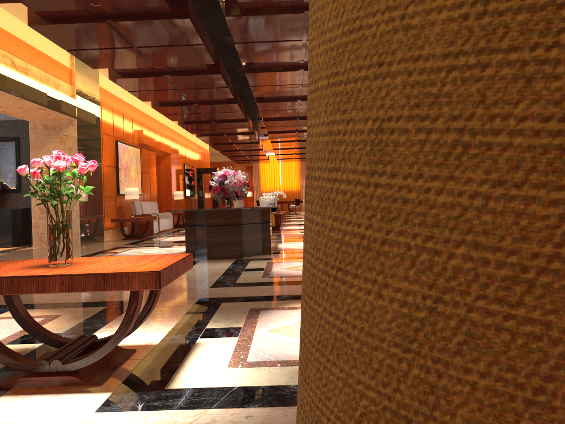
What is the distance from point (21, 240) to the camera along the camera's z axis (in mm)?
11182

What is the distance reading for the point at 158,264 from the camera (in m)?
2.40

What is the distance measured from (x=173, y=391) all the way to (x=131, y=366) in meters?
0.47

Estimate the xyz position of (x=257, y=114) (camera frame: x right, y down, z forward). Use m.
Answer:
(-0.97, -3.00, 18.86)

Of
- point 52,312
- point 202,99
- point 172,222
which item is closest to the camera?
point 52,312

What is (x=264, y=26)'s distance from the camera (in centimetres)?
688

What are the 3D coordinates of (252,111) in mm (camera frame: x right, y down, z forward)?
(-1115, -3008, 18124)

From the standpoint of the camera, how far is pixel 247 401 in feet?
6.66

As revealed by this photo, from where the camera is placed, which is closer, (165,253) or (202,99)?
(165,253)

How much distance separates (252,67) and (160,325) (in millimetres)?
6865

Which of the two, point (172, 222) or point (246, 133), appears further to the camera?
point (246, 133)

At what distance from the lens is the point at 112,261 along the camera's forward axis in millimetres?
2596

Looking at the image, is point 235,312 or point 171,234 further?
point 171,234

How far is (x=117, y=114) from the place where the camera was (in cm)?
1329

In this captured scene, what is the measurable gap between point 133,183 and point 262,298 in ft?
35.9

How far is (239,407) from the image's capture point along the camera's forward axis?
6.46 feet

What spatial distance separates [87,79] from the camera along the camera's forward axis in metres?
11.2

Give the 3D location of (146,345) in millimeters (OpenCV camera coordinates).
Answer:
(-802, 905, 2884)

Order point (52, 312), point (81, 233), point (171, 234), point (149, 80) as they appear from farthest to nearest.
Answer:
1. point (171, 234)
2. point (81, 233)
3. point (149, 80)
4. point (52, 312)

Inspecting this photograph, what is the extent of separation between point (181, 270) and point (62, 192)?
0.72m

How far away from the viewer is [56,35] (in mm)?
6914

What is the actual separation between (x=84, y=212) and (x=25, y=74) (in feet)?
10.8

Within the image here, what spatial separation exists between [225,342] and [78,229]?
28.3 feet
